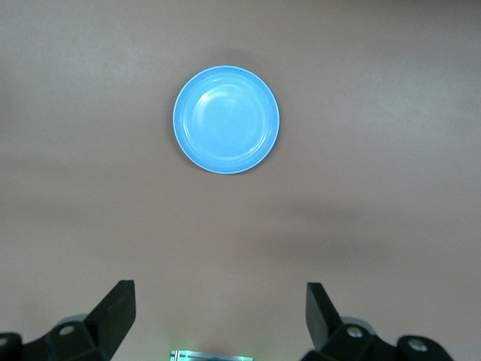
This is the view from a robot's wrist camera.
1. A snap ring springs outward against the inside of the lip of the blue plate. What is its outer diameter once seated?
7.2 inches
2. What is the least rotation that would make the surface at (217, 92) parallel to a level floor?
2°
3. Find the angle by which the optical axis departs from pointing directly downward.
12°
